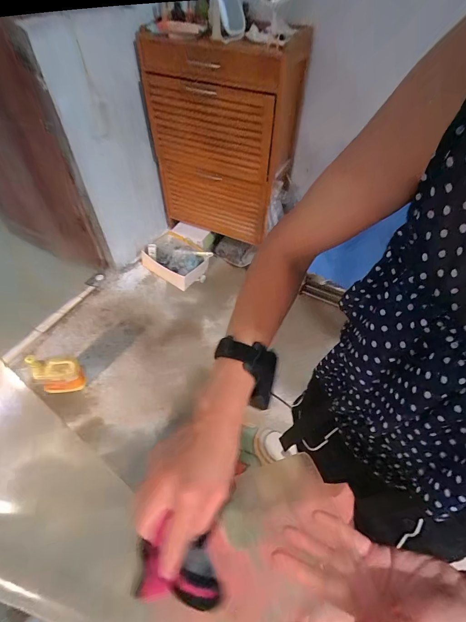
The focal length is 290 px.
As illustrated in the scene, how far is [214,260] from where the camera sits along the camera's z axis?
161.4cm

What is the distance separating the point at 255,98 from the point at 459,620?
1.497 meters

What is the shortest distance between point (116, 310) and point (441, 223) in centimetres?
144.5

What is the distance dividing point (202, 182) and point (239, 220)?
264mm

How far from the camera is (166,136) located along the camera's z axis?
50.91 inches

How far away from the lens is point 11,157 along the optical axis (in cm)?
105.8

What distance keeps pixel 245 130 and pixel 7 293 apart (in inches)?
50.27

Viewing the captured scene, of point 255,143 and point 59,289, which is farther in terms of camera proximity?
point 59,289

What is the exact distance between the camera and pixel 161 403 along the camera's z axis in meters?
1.205

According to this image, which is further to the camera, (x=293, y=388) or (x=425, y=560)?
(x=293, y=388)

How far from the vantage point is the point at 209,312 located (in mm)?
1485

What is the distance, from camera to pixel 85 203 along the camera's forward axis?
1371 mm

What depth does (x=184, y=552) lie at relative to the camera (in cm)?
26.9

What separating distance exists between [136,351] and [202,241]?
730mm

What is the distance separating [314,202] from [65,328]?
1355 mm

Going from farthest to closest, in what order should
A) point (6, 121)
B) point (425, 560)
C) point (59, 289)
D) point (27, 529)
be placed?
1. point (59, 289)
2. point (27, 529)
3. point (6, 121)
4. point (425, 560)

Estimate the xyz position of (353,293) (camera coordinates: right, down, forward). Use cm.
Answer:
(12.2, -1.8, 29.9)

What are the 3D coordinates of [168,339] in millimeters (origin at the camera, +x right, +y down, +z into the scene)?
(-303, 135, 1377)

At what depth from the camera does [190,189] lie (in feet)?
5.148

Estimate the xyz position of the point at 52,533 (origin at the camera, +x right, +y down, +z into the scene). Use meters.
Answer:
(-0.743, 0.915, 1.210)

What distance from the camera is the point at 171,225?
1.819 m

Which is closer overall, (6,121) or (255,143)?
(6,121)

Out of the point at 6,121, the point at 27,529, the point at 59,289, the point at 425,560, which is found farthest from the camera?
the point at 59,289
